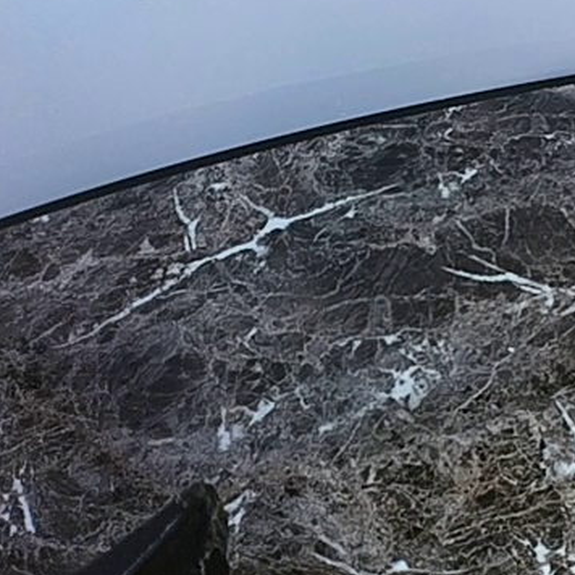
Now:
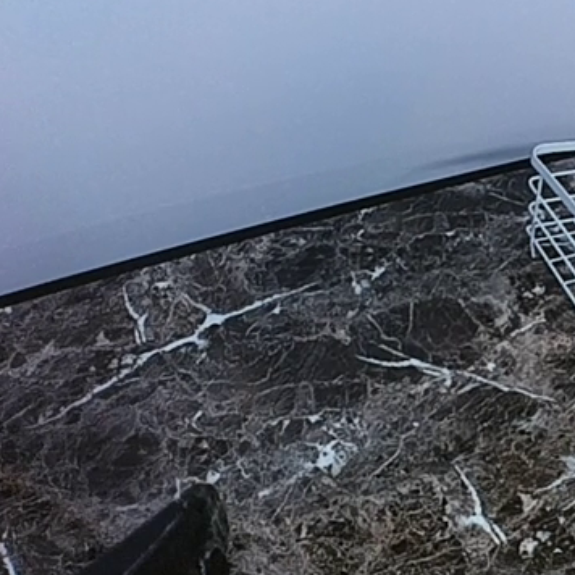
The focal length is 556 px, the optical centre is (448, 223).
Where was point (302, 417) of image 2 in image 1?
[377, 337]
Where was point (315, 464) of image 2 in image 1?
[390, 394]
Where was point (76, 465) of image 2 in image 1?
[107, 391]
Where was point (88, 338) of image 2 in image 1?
[130, 246]
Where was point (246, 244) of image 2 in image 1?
[317, 142]
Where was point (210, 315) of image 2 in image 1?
[273, 219]
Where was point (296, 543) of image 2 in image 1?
[361, 490]
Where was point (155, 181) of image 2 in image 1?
[214, 70]
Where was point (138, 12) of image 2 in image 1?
out of view
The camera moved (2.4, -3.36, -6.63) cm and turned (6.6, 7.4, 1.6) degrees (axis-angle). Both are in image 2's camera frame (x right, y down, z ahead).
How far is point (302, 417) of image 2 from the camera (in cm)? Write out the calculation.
Match in image 1: (377, 337)
Lens distortion: too large to triangulate
Depth ≈ 40.1 cm
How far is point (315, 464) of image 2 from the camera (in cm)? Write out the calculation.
Match in image 1: (390, 394)
Lens distortion: too large to triangulate
Depth ≈ 37.3 cm
